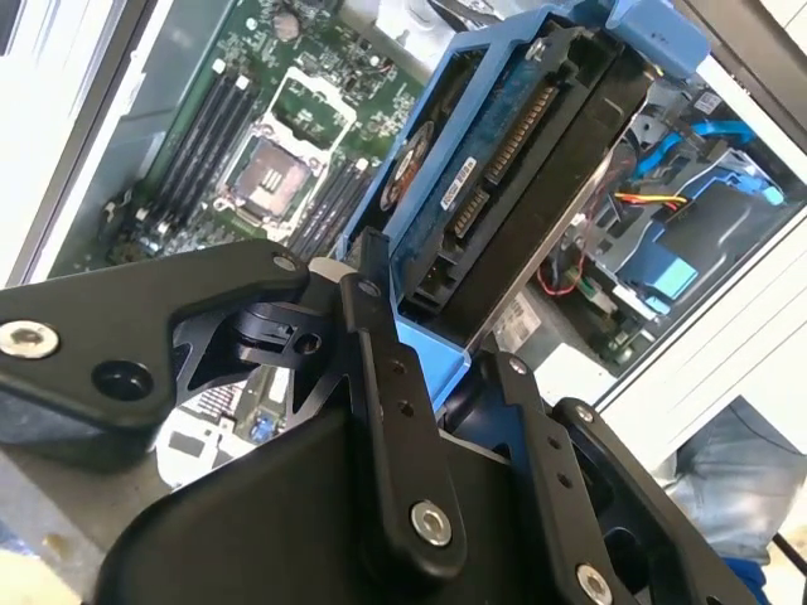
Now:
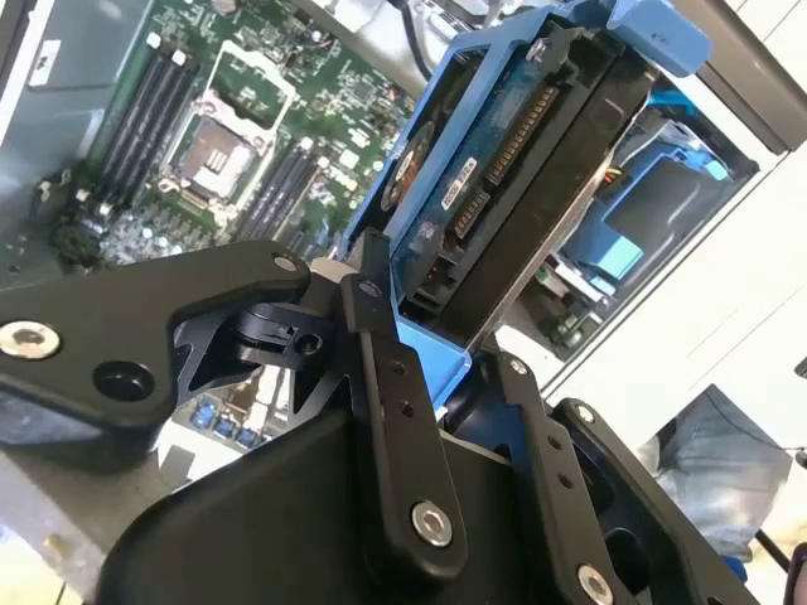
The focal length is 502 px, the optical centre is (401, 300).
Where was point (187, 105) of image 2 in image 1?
[245, 127]
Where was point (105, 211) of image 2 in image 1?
[163, 229]
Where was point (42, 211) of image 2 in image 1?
[106, 230]
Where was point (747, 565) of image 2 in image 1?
[765, 568]
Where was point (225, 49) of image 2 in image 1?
[289, 75]
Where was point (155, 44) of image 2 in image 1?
[220, 70]
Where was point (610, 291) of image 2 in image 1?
[665, 311]
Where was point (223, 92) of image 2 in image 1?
[281, 114]
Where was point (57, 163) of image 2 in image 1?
[120, 184]
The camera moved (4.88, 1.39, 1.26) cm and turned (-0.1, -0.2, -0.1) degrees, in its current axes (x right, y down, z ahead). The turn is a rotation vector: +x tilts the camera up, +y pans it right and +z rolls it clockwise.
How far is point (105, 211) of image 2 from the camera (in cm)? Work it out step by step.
Match in image 1: (163, 229)
Lens distortion: small
Without the rotation = (163, 229) rotated by (0.1, 0.2, 0.1) degrees = (165, 228)
Disparity in x = 165 - 105 = 60 px
Pixels from centre = 165 - 401 = -236 px
Depth = (focal length * move right - pixels from centre * move ahead) / disparity = (502 * 4.88 - (-236) * 1.26) / 60 = (2449.76 - (-297.36)) / 60 = 2747.12 / 60 = 45.8 cm
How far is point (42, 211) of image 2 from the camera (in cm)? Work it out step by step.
Match in image 1: (106, 230)
Lens distortion: small
Without the rotation = (106, 230) rotated by (0.1, 0.2, 0.1) degrees = (108, 229)
Disparity in x = 108 - 42 = 66 px
Pixels from centre = 108 - 401 = -293 px
Depth = (focal length * move right - pixels from centre * move ahead) / disparity = (502 * 4.88 - (-293) * 1.26) / 66 = (2449.76 - (-369.18)) / 66 = 2818.94 / 66 = 42.7 cm
